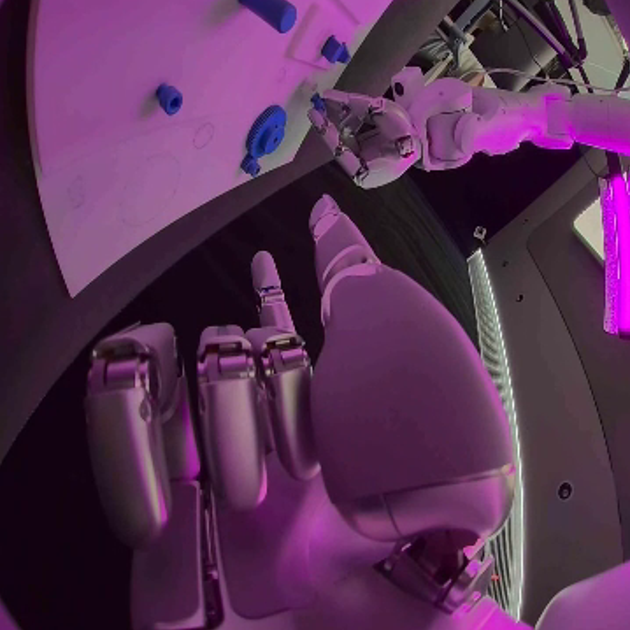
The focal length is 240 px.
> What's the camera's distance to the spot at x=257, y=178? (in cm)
About 35.5 centimeters.
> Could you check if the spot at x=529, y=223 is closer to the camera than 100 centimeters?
No.
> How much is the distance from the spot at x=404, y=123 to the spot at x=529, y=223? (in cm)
About 303.8 centimeters.
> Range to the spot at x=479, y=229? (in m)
About 2.501 meters.
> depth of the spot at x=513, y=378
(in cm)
About 159.4 centimeters.
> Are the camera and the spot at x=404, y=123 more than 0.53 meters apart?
No.
